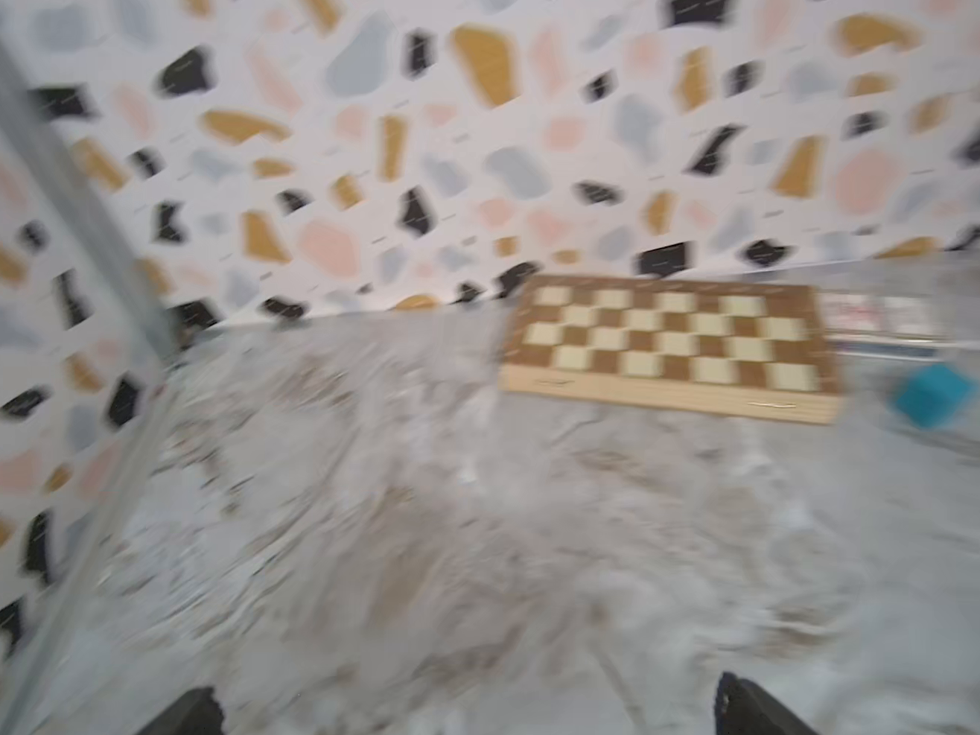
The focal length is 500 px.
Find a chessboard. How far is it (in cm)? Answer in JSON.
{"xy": [720, 347], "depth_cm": 37.8}
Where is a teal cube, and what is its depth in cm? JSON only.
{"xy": [934, 394], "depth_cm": 33.3}
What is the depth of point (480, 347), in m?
0.454
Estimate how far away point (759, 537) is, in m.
0.312
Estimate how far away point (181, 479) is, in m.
0.390
